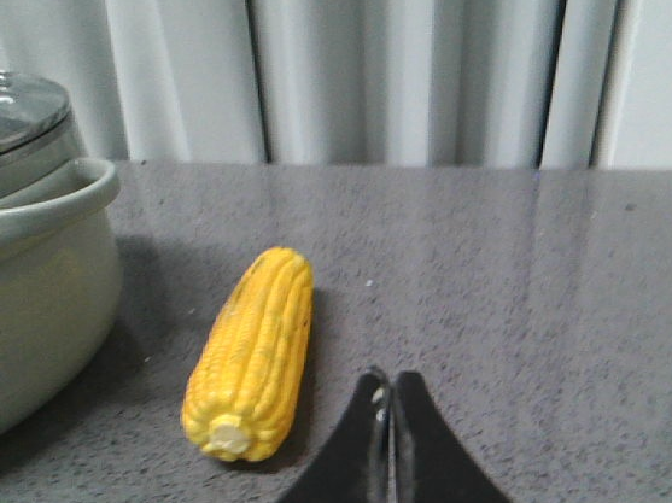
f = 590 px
Sideways and up-down adjustment to point the claw at the corn at [237, 416]? -> Move 6.5 cm left and 8.4 cm down to align with the corn at [237, 416].
How much does the wrist need to advance for the fingertips to be even with the corn at [237, 416]? -> Roughly 11.7 cm ahead of the tips.
